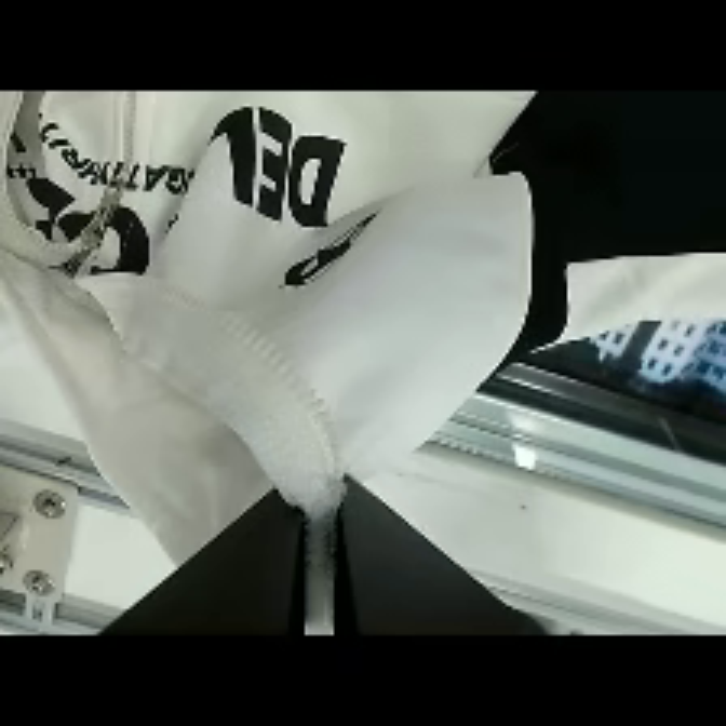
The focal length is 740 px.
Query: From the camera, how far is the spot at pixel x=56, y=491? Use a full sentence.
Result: The spot at pixel x=56, y=491 sits 49.0 cm from the camera.
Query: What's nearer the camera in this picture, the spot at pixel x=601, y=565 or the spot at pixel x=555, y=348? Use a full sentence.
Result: Of the spot at pixel x=601, y=565 and the spot at pixel x=555, y=348, nearest the camera position is the spot at pixel x=555, y=348.
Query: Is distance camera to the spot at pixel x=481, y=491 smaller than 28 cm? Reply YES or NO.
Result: NO
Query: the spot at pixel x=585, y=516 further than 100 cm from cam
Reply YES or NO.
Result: NO
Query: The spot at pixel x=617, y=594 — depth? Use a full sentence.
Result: The distance from the camera to the spot at pixel x=617, y=594 is 48.6 cm.
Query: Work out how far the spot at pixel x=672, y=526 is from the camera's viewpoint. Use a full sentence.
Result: The camera is separated from the spot at pixel x=672, y=526 by 45.8 cm.
